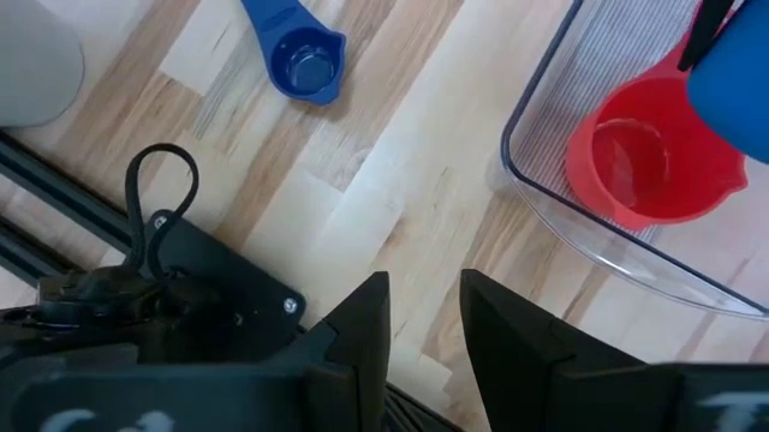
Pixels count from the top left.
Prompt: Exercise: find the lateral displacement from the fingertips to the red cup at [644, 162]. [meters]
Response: 0.164 meters to the right

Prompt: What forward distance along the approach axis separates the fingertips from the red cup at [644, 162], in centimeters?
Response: Around 16.4 centimeters

